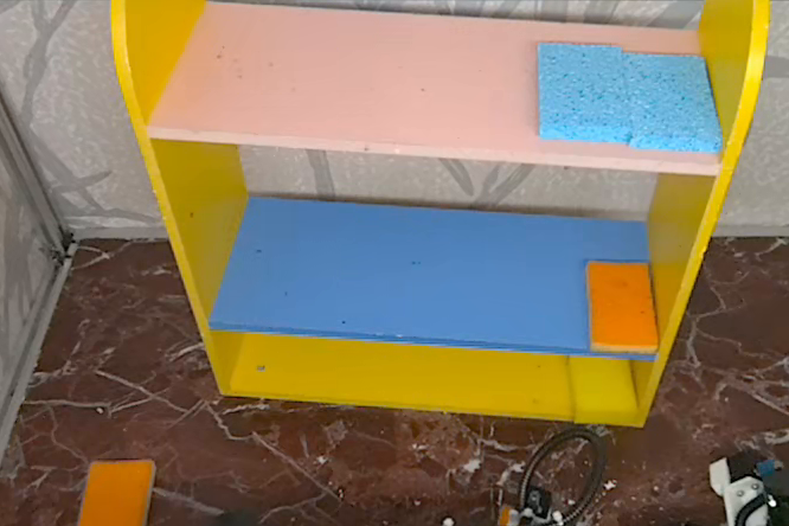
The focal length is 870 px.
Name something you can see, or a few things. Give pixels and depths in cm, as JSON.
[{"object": "yellow shelf unit", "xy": [502, 215], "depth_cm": 123.6}]
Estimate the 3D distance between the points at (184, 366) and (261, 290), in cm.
18.5
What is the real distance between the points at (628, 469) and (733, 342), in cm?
24.5
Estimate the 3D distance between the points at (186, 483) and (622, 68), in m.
0.65
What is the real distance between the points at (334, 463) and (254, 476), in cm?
9.3
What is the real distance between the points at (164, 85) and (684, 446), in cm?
69.2
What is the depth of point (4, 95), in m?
1.07
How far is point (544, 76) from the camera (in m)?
0.78
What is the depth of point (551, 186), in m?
1.23
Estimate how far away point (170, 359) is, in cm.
110.5
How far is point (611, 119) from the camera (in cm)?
73.9
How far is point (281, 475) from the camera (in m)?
1.00
